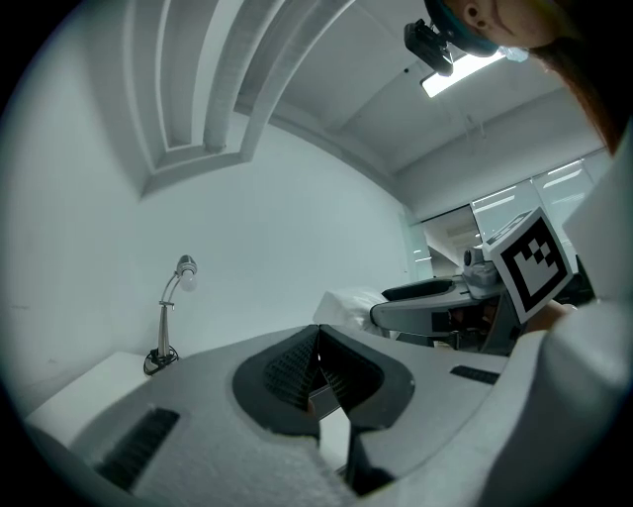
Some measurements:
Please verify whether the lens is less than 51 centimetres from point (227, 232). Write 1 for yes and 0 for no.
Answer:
0
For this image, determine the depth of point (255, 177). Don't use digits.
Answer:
Eighty-four centimetres.
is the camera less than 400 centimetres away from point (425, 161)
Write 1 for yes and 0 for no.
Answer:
1
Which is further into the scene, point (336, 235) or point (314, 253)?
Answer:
Point (336, 235).
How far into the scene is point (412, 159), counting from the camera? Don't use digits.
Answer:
Two hundred thirty-five centimetres.
